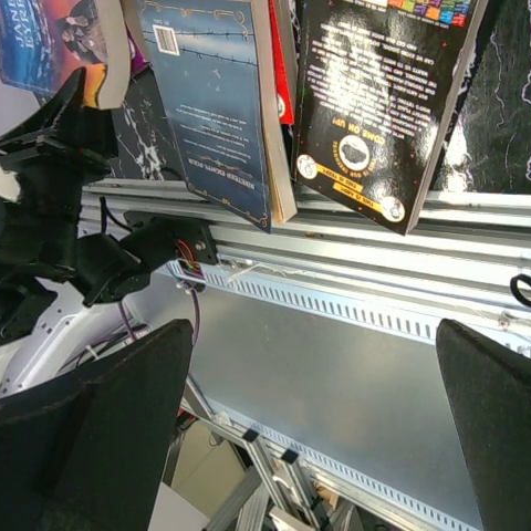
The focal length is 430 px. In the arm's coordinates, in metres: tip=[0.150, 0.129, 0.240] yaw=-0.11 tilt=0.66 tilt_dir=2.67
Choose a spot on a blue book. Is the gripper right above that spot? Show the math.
Blue book: at (200, 41)
Where the gripper would land: (510, 131)
Offset right in the image: about -0.256 m
Offset up in the image: about 0.039 m
Image right, in the arm's axes = (cos(yaw), sin(yaw)) = (cos(-0.11), sin(-0.11)) = (0.994, -0.110)
Image up, in the arm's axes = (-sin(yaw), cos(yaw)) = (0.110, 0.994)
Move = offset right * image right + offset up * image up = -0.256 * (0.994, -0.110) + 0.039 * (0.110, 0.994) = (-0.250, 0.067) m
New position = tip + move = (0.150, 0.129) + (-0.250, 0.067) = (-0.100, 0.196) m
Length of the move = sqrt((-0.250)^2 + 0.067^2) = 0.259 m
Lined up (within 0.02 m)? 0.259 >= 0.02, so no
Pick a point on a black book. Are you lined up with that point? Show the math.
Black book: at (383, 61)
Where the gripper would land: (510, 131)
Offset right in the image: about -0.092 m
Offset up in the image: about 0.038 m
Image right, in the arm's axes = (cos(yaw), sin(yaw)) = (cos(-0.11), sin(-0.11)) = (0.994, -0.110)
Image up, in the arm's axes = (-sin(yaw), cos(yaw)) = (0.110, 0.994)
Move = offset right * image right + offset up * image up = -0.092 * (0.994, -0.110) + 0.038 * (0.110, 0.994) = (-0.087, 0.048) m
New position = tip + move = (0.150, 0.129) + (-0.087, 0.048) = (0.063, 0.177) m
Length of the move = sqrt((-0.087)^2 + 0.048^2) = 0.099 m
Lined up (within 0.02 m)? 0.099 >= 0.02, so no
